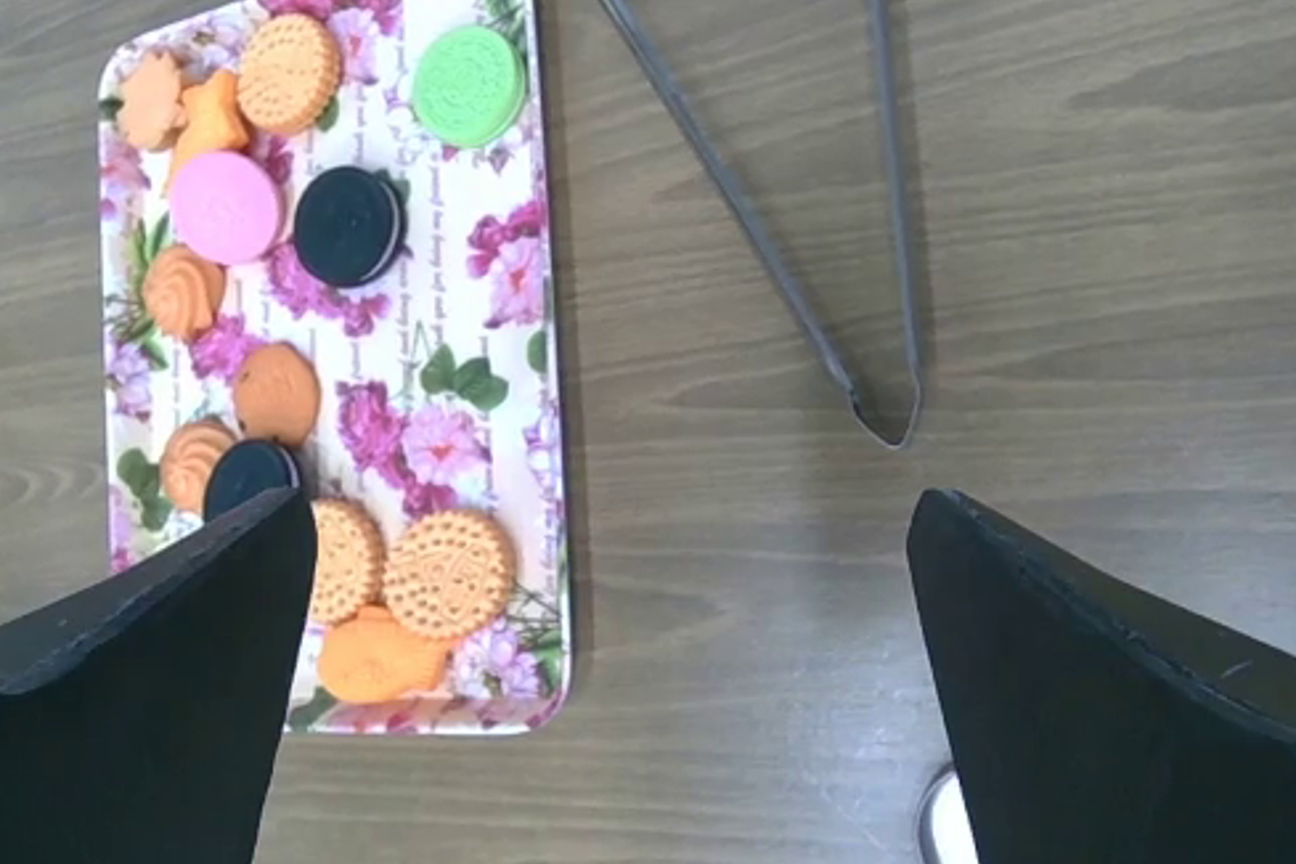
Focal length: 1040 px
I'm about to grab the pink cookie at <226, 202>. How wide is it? About 0.047 m.
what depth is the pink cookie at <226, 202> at That's 0.409 m.
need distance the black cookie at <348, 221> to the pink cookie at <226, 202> Around 0.057 m, point to point.
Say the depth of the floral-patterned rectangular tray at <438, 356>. That's 0.387 m.
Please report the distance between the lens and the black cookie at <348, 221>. Somewhere near 0.392 m.
